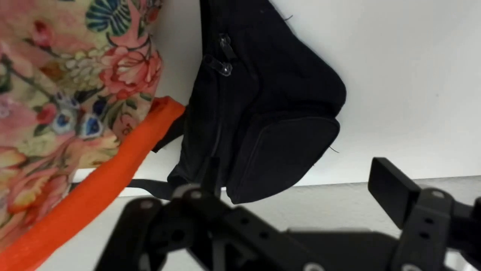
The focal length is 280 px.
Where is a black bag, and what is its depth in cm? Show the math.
Position in the image: (266, 102)
Opposite edges: (193, 91), (334, 117)
Span in the image = √((334 − 193)² + (117 − 91)²) = 143 px
Real span ≈ 16.0 cm
Depth = focal length × real span / span in the image = 280 × 16.0 / 143 = 31.3 cm
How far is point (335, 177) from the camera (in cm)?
44.3
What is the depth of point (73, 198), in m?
0.179
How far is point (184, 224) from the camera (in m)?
0.113
